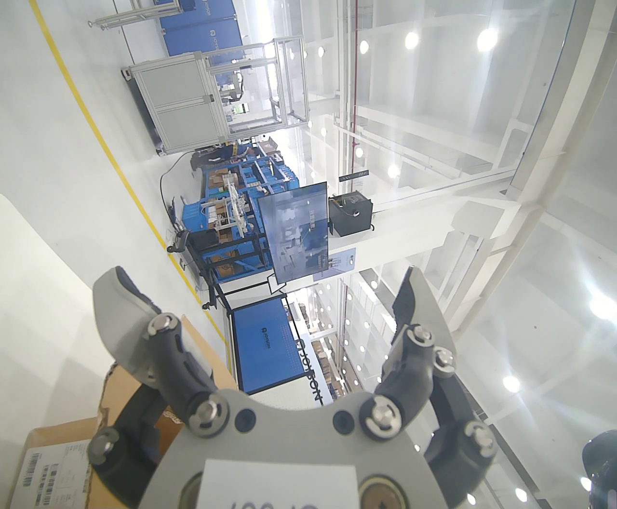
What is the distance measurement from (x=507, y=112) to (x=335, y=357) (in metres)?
7.51

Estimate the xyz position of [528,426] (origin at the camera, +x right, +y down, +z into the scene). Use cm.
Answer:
(429.6, 311.0, 377.5)

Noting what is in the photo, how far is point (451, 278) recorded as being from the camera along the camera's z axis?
4.71 m

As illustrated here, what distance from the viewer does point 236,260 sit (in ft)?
8.81

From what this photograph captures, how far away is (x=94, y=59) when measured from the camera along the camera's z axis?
1653 millimetres

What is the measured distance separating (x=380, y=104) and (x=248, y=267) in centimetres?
538.7

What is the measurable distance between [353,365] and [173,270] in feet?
23.91

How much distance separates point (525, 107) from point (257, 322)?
522.2cm

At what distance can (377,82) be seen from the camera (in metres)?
5.29

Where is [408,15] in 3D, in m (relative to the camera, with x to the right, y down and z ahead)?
(2.184, -4.696, 4.062)

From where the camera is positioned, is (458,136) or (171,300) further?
(458,136)

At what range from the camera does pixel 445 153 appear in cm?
481.1

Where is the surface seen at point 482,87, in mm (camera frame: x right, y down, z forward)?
(3165, -2885, 3606)

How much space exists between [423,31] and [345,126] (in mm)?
2668

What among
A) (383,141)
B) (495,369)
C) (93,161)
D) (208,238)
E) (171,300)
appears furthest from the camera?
(383,141)

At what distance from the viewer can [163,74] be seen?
227.4 centimetres

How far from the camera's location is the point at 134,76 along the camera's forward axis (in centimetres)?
220.4

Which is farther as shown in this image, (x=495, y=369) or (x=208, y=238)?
(x=495, y=369)

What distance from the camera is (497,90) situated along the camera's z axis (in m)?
3.50

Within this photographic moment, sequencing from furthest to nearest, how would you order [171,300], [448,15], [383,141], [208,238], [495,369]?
1. [383,141]
2. [495,369]
3. [448,15]
4. [208,238]
5. [171,300]

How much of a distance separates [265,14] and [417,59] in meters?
3.67

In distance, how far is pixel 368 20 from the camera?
15.981ft

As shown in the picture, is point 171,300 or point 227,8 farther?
point 227,8
